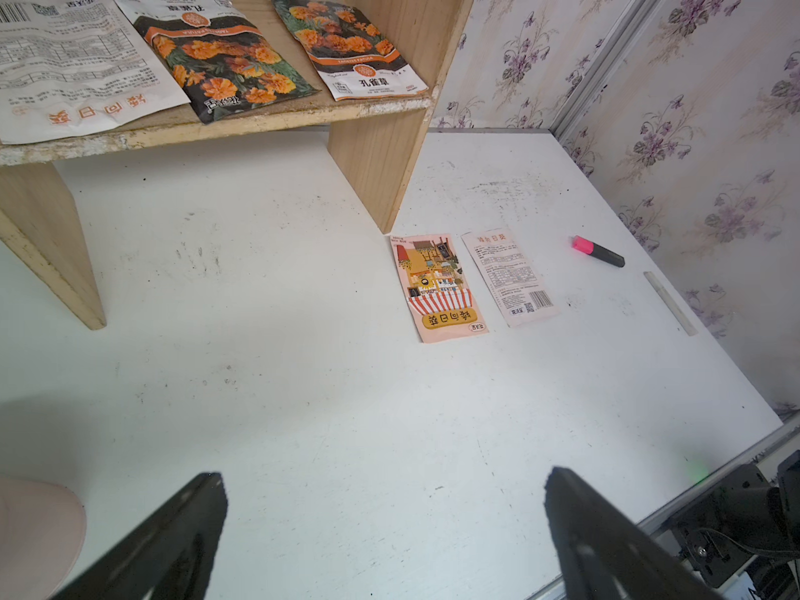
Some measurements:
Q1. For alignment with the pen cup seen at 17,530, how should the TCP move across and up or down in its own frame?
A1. Left 229 mm and down 128 mm.

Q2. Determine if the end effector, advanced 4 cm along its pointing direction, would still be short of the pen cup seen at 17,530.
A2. Yes.

